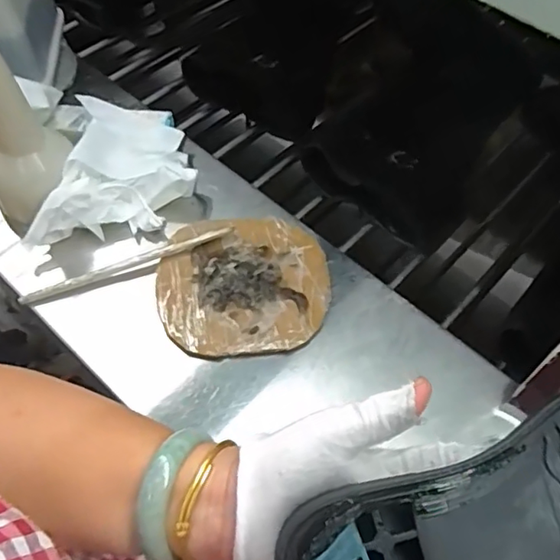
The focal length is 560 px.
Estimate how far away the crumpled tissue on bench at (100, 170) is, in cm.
55.2
